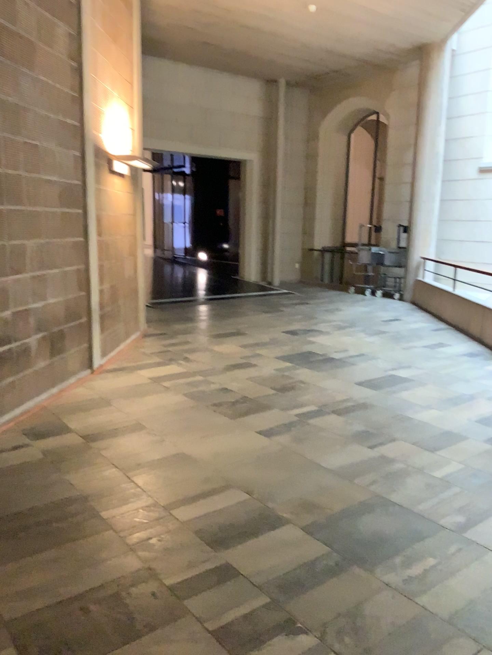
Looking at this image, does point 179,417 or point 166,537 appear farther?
point 179,417

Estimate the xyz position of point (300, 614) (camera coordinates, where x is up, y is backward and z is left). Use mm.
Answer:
(-1119, -2121, -204)

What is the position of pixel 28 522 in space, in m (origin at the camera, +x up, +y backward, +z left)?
(-0.98, -2.74, 1.10)

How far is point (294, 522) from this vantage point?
279cm

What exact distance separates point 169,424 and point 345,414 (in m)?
1.39

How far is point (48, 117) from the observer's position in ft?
14.4

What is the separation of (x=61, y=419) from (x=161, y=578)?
2.09 metres

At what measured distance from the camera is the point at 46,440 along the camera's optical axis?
12.3ft

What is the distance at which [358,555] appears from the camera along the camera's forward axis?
2.51 m

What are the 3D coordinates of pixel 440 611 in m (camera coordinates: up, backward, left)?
(-1.13, -2.17, -0.77)

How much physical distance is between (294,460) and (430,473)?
32.8 inches

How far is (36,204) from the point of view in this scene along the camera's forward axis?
14.0 ft

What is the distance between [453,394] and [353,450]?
65.1 inches

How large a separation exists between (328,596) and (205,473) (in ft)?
4.08

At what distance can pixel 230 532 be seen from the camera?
2680 mm

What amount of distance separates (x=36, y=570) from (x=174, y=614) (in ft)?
2.22

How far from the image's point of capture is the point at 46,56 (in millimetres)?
4324

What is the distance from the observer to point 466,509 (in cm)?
293

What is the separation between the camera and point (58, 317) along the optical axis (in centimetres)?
476
